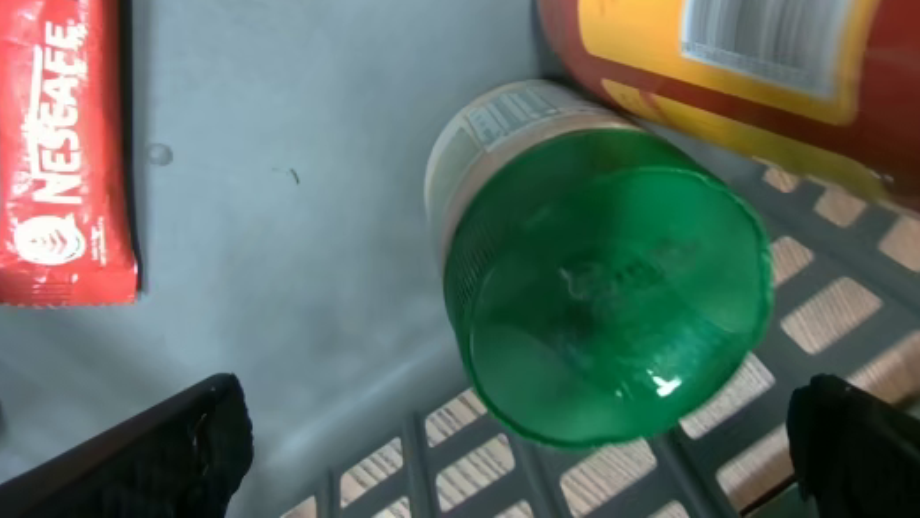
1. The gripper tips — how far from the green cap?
29 mm
